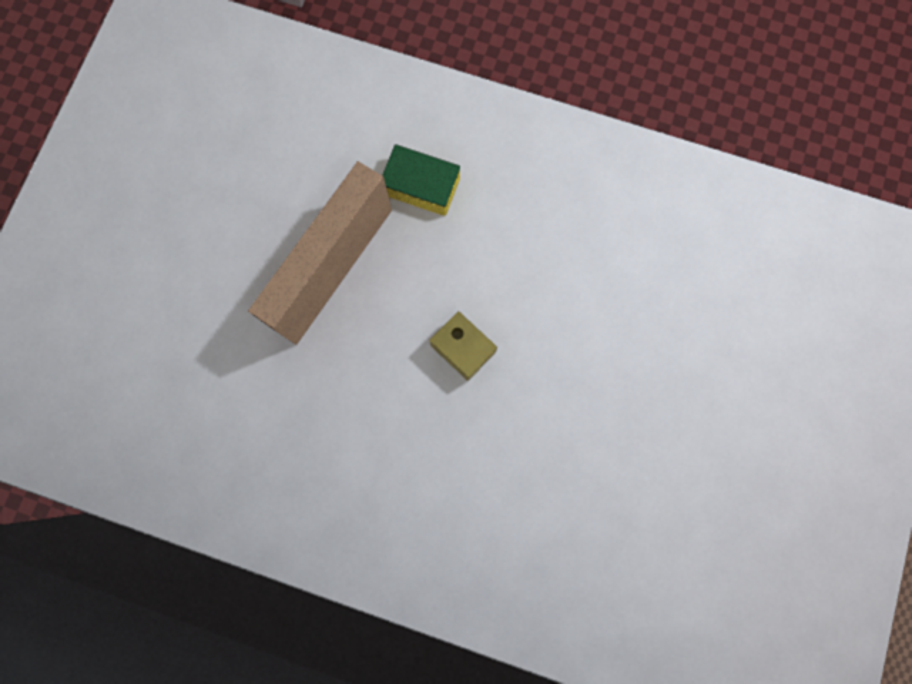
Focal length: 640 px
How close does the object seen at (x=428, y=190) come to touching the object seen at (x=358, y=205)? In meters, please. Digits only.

0.012

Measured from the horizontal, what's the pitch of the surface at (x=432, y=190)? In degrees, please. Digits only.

0

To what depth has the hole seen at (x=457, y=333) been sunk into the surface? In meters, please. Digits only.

0.024

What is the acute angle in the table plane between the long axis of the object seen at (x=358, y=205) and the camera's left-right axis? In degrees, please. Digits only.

57

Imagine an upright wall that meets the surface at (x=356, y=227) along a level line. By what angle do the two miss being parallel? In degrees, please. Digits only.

1

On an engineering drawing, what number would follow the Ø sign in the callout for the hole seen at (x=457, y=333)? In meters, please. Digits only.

0.017

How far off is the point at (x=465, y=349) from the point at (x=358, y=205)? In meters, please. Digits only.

0.228

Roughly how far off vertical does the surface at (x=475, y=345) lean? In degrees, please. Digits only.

90

